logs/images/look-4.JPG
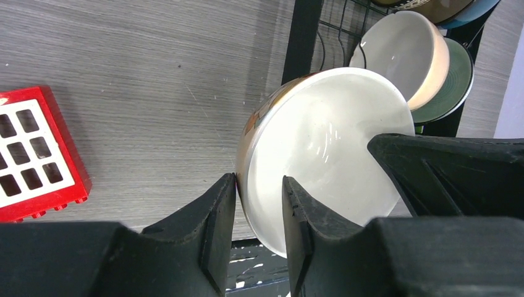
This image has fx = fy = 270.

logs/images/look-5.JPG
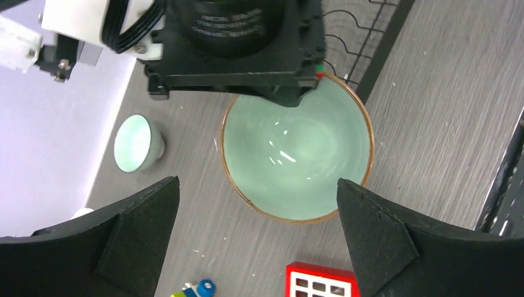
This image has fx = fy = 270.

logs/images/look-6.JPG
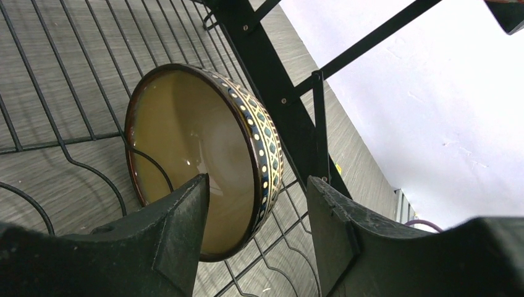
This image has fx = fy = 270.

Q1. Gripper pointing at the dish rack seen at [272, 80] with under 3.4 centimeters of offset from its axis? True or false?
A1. false

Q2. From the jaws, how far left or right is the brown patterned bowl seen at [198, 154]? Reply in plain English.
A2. With respect to the gripper tips, the lateral displacement of the brown patterned bowl seen at [198, 154] is 4.2 centimeters left.

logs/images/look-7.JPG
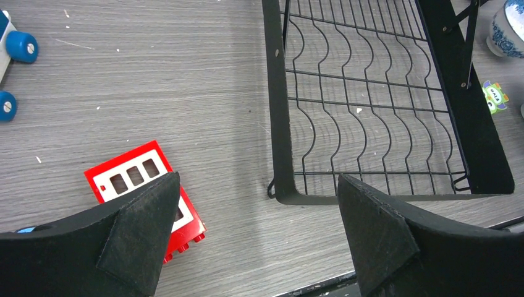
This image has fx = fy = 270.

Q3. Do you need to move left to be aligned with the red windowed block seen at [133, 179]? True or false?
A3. true

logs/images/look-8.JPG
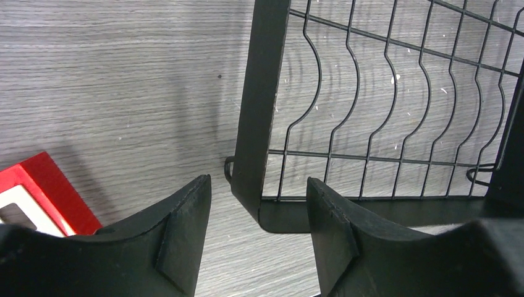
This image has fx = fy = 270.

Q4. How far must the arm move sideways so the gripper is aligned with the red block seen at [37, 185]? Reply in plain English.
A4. Measured left/right from the fingertips, the red block seen at [37, 185] sits 10.7 centimeters left.

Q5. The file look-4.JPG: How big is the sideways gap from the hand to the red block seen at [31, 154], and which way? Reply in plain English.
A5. The left-right offset of the red block seen at [31, 154] with respect to the end effector is 17.7 centimeters left.

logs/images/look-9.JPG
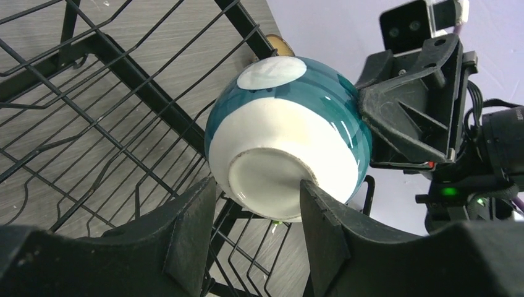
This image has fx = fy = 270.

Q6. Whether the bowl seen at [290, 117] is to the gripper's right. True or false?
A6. true

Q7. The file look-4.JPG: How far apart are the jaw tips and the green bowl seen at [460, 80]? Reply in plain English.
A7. The distance from the fingertips to the green bowl seen at [460, 80] is 30.0 centimeters.

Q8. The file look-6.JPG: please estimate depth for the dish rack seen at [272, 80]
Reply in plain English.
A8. Relative to the camera, the dish rack seen at [272, 80] sits at a depth of 30.2 centimeters.

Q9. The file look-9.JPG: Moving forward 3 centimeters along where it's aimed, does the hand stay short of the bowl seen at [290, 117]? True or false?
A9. false

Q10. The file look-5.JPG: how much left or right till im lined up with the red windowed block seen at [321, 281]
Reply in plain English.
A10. The side offset from the fingertips to the red windowed block seen at [321, 281] works out to 7.3 centimeters right.

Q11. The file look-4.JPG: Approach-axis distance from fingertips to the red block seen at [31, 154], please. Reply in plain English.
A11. The gripper's remaining advance to be level with the red block seen at [31, 154] is 4.7 centimeters.

